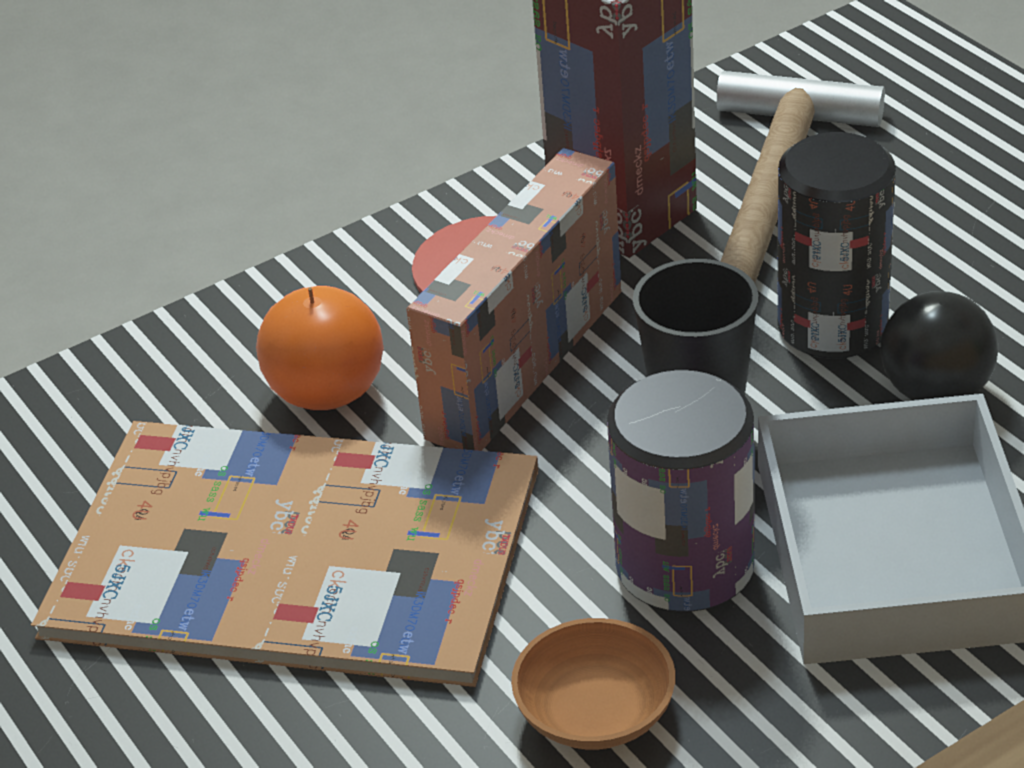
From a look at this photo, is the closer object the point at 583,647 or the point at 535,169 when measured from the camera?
the point at 583,647

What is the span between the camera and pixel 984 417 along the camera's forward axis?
1.197m

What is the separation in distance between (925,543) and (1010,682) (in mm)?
102

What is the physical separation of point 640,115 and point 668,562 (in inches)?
12.89

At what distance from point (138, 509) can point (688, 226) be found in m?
0.408

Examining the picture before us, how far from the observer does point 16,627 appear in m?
1.181

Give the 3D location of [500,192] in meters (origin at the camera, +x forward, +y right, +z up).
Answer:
(1.454, -0.008, 0.127)

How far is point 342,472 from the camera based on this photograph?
1.239 m

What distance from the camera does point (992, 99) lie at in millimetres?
1495

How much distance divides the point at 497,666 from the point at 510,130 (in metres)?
1.902

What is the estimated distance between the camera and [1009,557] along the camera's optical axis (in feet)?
3.812

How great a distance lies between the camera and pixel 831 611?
43.17 inches

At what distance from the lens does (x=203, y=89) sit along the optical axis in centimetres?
310.8

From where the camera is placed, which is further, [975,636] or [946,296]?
[946,296]

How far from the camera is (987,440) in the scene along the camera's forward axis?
3.911 feet

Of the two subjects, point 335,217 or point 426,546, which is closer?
point 426,546

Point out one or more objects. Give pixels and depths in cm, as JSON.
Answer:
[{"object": "tray", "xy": [895, 528], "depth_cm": 118.5}, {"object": "bowl", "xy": [593, 682], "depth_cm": 111.5}]

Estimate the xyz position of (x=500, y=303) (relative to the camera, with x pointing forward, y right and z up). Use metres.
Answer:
(1.226, -0.006, 0.045)
